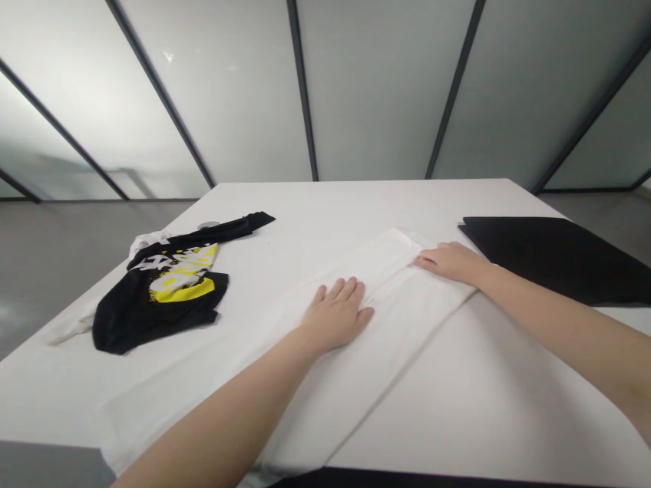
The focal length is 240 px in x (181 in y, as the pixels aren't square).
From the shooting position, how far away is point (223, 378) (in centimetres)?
38.4

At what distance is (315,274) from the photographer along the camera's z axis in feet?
1.79

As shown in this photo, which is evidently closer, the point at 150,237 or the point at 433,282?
the point at 433,282

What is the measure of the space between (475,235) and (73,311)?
3.140ft

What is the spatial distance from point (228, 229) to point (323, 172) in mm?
1739

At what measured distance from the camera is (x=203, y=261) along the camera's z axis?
1.985 feet

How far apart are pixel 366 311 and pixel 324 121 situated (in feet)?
6.57

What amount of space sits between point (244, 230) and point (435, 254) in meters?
0.52

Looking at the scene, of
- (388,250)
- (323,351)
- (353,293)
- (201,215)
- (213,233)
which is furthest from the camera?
(201,215)

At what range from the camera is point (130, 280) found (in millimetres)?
524

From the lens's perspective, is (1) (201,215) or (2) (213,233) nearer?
(2) (213,233)

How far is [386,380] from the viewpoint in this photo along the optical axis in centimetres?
33.8

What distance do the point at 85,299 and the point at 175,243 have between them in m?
0.23

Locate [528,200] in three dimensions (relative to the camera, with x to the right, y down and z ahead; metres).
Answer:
(0.678, -0.194, 0.766)

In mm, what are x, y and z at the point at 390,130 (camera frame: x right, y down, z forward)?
(518, -1197, 1845)

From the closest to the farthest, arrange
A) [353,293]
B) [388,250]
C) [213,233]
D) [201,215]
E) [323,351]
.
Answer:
[323,351] → [353,293] → [388,250] → [213,233] → [201,215]

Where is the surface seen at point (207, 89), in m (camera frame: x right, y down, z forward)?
(-0.886, -1.547, 1.803)

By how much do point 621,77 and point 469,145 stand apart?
0.87 meters

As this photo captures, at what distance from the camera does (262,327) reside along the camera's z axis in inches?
17.56

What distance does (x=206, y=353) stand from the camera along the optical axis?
16.46 inches

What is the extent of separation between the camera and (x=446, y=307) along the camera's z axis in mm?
436

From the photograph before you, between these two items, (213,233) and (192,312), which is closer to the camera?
(192,312)

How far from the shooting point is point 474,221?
0.68m
